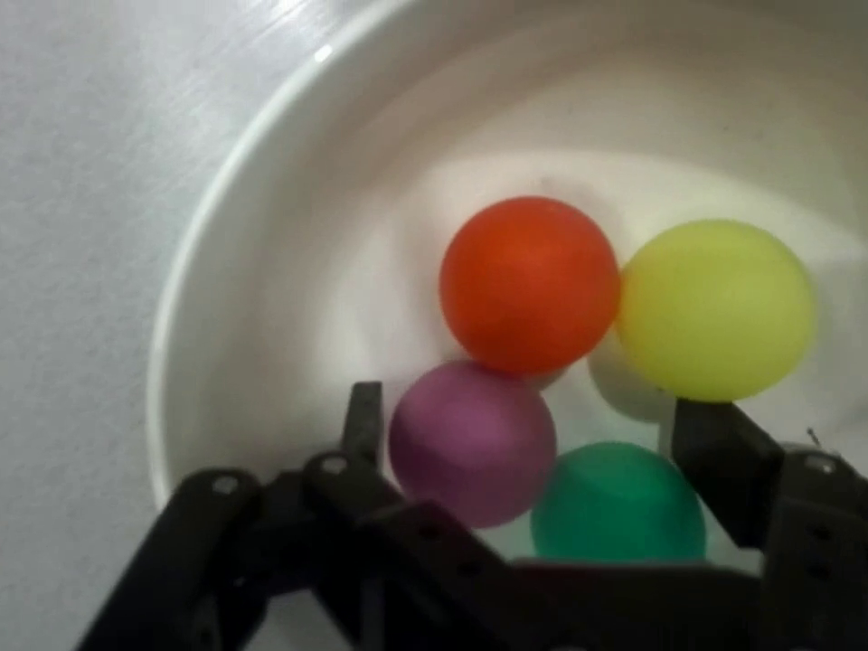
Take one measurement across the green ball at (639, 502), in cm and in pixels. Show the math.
True size ≈ 3.5 cm
Endpoints: (536, 502), (698, 502)
Size in the image = 698 − 536 = 162 px
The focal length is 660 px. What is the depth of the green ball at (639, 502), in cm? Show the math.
Depth = focal length × true size / size in the image = 660 × 3.5 / 162 = 14.3 cm
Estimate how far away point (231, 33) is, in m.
0.17
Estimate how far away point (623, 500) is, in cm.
14.4
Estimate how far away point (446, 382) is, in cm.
15.3
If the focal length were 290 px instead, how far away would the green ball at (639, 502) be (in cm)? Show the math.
Depth = focal length × true size / size in the image = 290 × 3.5 / 162 = 6.3 cm
